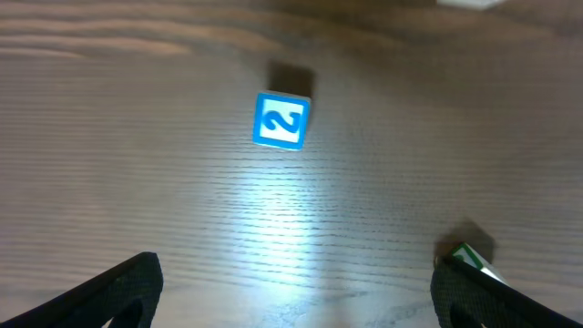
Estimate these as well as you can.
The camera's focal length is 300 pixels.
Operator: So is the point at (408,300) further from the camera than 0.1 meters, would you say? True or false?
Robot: True
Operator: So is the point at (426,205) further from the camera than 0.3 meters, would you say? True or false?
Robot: False
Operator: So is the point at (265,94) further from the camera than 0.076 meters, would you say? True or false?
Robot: True
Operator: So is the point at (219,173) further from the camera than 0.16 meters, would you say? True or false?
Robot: True
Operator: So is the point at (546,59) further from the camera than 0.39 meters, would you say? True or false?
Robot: False
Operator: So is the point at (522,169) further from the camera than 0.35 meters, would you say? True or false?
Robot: False
